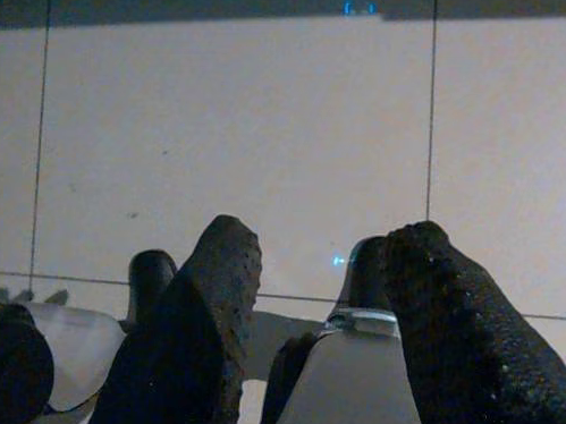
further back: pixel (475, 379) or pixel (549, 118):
pixel (549, 118)
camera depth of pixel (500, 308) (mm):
67
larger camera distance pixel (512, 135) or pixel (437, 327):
pixel (512, 135)
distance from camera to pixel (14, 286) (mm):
704
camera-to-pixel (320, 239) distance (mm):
604
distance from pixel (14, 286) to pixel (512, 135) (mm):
746
